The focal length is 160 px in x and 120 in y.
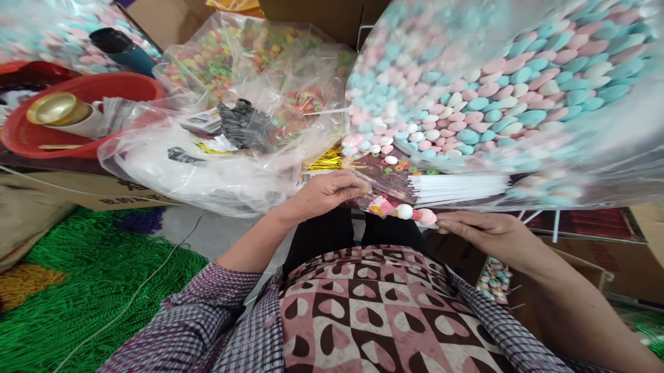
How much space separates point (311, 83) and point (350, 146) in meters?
0.161

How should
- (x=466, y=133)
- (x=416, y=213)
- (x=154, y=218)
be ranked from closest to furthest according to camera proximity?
(x=416, y=213)
(x=466, y=133)
(x=154, y=218)

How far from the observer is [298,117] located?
1.259ft

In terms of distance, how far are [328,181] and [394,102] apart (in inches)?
10.10

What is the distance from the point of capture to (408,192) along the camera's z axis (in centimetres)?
31.5

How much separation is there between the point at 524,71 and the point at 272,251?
1.699 ft

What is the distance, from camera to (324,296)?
186 mm

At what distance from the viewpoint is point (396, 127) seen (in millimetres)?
320

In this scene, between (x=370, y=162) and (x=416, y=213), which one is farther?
(x=370, y=162)

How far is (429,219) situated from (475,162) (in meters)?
0.157

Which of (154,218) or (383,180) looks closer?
(383,180)

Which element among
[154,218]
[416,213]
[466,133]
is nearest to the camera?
[416,213]

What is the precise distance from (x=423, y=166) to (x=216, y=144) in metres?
0.401

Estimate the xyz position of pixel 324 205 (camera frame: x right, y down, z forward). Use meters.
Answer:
(-0.007, 0.033, 0.214)

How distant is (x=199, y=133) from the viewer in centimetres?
30.7

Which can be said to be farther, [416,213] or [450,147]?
[450,147]

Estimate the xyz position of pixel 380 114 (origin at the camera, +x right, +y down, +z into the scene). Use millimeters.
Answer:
(101, -189, 322)

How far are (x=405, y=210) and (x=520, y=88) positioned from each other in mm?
310

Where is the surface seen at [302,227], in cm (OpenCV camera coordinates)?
(-7.2, 14.2, 41.9)

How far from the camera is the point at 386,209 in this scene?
226 mm

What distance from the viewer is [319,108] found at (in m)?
0.355

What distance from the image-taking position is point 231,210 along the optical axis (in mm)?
320

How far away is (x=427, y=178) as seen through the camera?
322 mm
